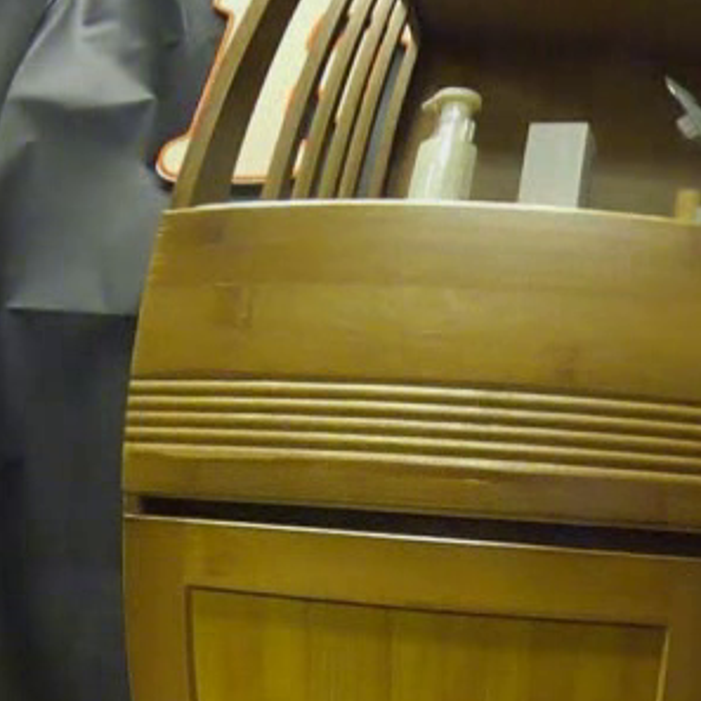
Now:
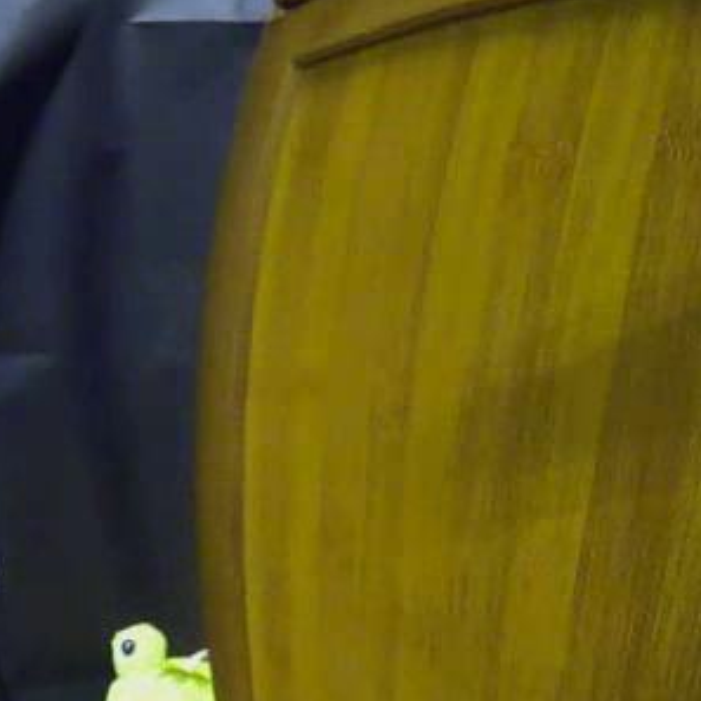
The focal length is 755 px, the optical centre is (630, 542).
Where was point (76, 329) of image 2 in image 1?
[9, 633]
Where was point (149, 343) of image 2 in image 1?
[75, 645]
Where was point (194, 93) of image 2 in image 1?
[78, 391]
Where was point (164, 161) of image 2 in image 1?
[63, 472]
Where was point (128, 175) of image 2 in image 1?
[33, 486]
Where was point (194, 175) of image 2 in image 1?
[92, 487]
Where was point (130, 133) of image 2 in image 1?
[30, 442]
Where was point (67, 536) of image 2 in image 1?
out of view
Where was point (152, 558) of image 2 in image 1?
out of view
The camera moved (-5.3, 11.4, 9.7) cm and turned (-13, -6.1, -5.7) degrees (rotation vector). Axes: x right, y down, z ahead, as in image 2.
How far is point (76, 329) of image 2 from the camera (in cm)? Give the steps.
In image 1: (9, 633)
Lens distortion: too large to triangulate
Depth ≈ 47.3 cm
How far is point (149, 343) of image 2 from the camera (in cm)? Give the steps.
In image 1: (75, 645)
Lens distortion: too large to triangulate
Depth ≈ 51.5 cm
